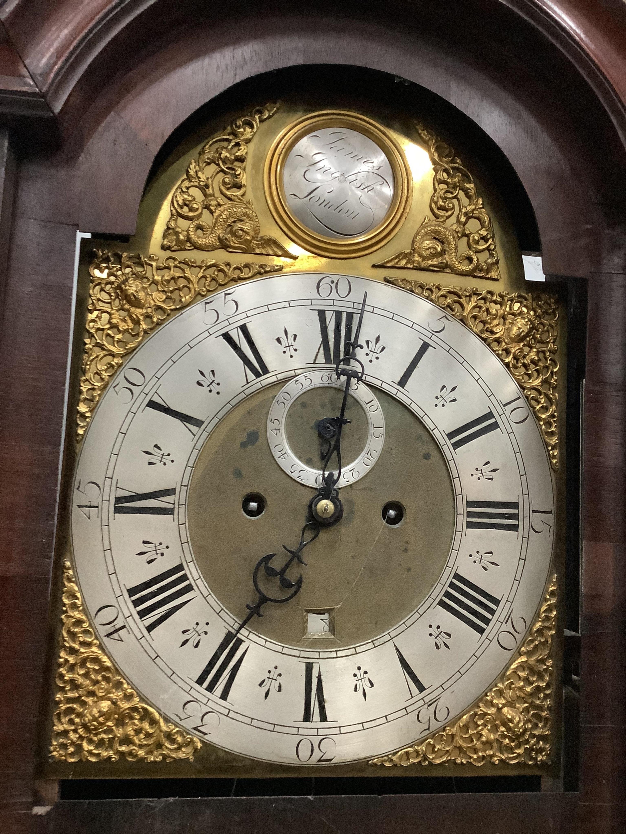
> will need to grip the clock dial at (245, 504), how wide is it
approx. 29.2 cm
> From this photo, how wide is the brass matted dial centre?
approx. 15.7 cm
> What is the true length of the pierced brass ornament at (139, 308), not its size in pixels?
approx. 14.6 cm
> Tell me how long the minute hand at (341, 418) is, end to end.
approx. 12.4 cm
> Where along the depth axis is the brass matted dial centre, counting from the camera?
approx. 71.4 cm
